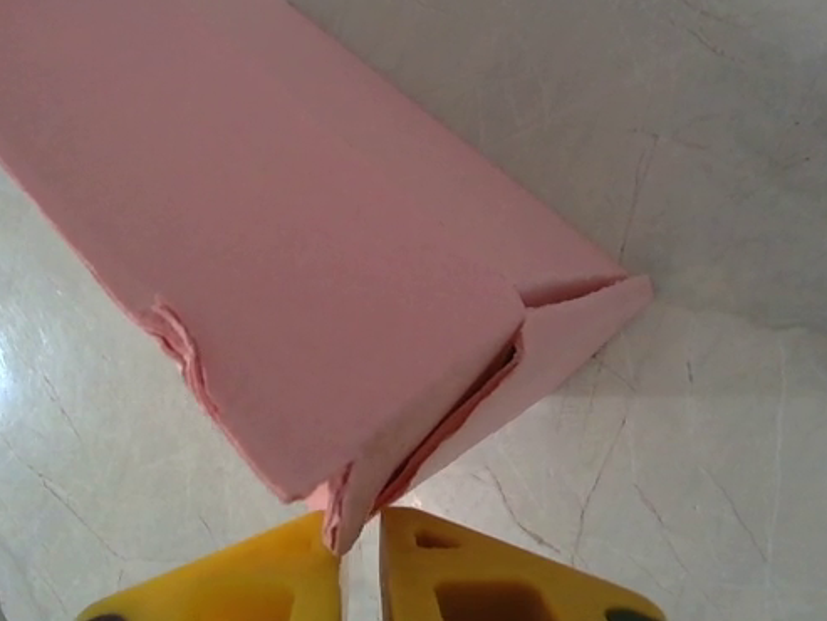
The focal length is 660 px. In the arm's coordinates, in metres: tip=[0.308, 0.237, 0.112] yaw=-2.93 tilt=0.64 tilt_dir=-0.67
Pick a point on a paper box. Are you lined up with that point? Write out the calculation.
Paper box: at (361, 296)
Going straight down, the gripper lands at: (518, 428)
Offset right in the picture: about 0.006 m, after correcting for the viewing angle (in raw pixels, the point is left of the landing spot)
Offset up in the picture: about 0.034 m
Picture right, in the arm's axes = (cos(yaw), sin(yaw)) = (cos(-2.93), sin(-2.93)) = (-0.978, -0.210)
Picture up, in the arm's axes = (-sin(yaw), cos(yaw)) = (0.210, -0.978)
Move = offset right * picture right + offset up * picture up = 0.006 * (-0.978, -0.210) + 0.034 * (0.210, -0.978) = (0.001, -0.035) m
New position = tip + move = (0.308, 0.237) + (0.001, -0.035) = (0.309, 0.202) m
Length of the move = sqrt(0.001^2 + (-0.035)^2) = 0.035 m
Lined up (within 0.02 m)? 0.035 >= 0.02, so no
